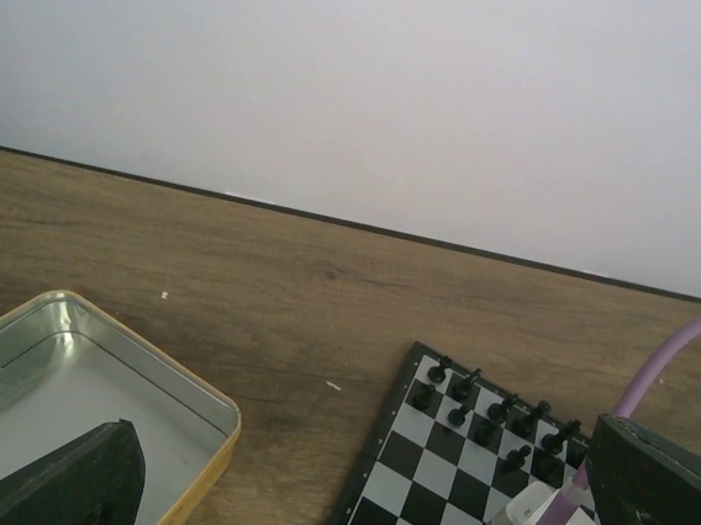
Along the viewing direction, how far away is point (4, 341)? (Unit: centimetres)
35.1 centimetres
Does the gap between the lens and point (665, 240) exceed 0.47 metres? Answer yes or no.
yes
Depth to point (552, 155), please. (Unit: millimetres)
598 millimetres
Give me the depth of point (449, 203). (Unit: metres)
0.644 metres
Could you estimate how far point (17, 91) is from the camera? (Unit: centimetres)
52.6 centimetres
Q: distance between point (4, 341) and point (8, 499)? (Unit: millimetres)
354 millimetres
